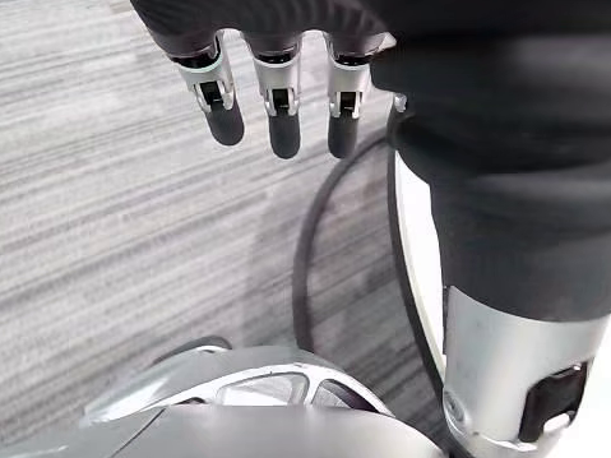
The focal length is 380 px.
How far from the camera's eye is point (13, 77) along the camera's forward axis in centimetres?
60.3

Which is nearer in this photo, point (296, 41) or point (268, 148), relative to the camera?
point (296, 41)

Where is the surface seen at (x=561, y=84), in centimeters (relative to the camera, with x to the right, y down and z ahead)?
(3.1, -1.8, 4.7)

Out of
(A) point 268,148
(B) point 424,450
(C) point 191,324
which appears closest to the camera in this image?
(B) point 424,450

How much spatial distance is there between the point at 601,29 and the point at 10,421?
617 mm

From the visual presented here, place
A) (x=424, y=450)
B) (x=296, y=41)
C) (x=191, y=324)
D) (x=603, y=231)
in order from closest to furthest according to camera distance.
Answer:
(x=603, y=231)
(x=424, y=450)
(x=296, y=41)
(x=191, y=324)

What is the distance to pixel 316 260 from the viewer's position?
1.974ft

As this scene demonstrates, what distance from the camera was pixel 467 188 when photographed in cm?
6.2

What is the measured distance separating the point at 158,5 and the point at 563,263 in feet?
0.328

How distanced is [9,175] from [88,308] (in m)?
0.215

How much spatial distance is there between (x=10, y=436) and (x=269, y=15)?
575 millimetres

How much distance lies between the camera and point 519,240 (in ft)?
0.207

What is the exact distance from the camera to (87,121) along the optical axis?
602 mm

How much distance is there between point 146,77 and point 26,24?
0.192m

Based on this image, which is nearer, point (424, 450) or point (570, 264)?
point (570, 264)

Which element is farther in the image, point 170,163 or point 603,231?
point 170,163

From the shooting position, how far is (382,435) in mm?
118

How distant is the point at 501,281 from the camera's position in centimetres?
6.9

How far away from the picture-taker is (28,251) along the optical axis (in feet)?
1.719

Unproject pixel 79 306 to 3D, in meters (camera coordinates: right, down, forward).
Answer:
(-0.291, 0.102, 0.514)

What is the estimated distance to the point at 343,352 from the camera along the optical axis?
0.564 m

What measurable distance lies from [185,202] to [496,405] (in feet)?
1.825

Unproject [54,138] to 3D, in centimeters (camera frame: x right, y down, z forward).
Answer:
(-35.9, -12.9, 58.3)
